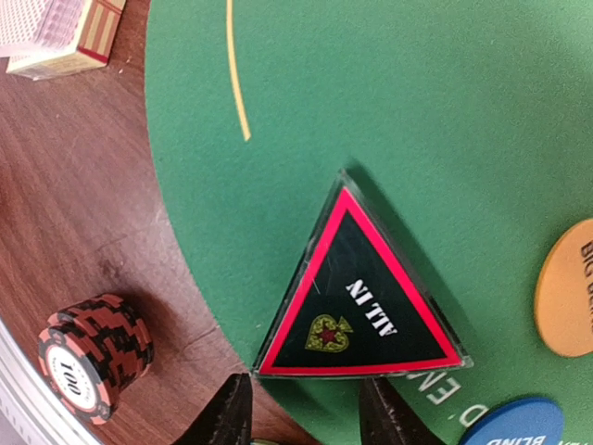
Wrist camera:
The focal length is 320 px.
Judging by eye, the spot at pixel (34, 283) is 12.6 cm from the camera.
The range from the camera to the spot at pixel (284, 332) is 8.6 cm.
The spot at pixel (357, 242) has a depth from the camera of 8.0 cm.
A string stretched from the spot at pixel (357, 242) to the spot at pixel (330, 190) would measure 1.8 cm.
The camera sees the spot at pixel (73, 400) at a depth of 8.3 cm.
